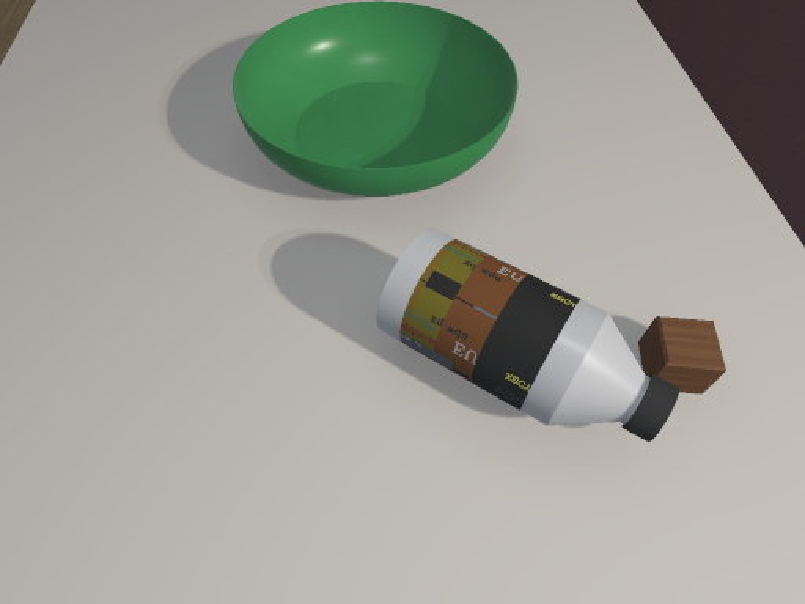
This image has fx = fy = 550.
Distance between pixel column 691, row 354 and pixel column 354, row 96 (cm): 32
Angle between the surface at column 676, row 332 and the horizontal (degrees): 0
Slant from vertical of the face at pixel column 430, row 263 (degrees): 80
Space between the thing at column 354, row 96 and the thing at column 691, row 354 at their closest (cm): 15
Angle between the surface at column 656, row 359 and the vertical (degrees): 1
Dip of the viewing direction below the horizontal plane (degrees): 55
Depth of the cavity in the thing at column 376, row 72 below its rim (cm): 5
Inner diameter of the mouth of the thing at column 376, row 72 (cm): 20
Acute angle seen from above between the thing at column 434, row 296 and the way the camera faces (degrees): 57
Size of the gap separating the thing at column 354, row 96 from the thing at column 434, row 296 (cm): 5
